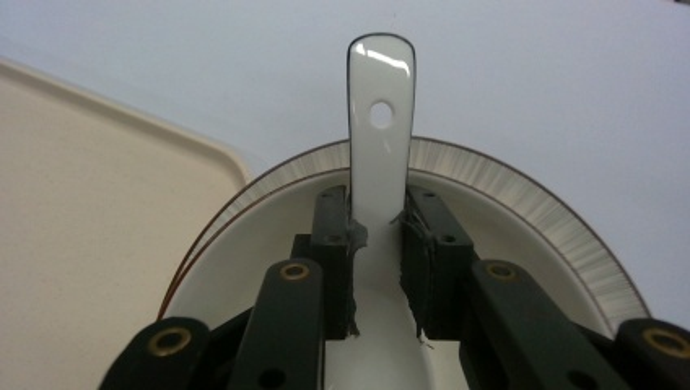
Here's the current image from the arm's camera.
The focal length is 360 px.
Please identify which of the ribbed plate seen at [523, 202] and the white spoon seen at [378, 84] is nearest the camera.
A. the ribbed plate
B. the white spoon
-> B. the white spoon
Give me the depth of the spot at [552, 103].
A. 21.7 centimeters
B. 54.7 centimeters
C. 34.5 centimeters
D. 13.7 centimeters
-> A. 21.7 centimeters
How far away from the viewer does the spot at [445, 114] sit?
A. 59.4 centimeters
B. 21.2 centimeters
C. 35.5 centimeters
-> B. 21.2 centimeters
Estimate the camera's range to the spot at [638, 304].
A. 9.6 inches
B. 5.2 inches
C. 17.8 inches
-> B. 5.2 inches
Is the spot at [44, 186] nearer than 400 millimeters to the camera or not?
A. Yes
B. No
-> A. Yes
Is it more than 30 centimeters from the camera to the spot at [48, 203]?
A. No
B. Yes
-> A. No
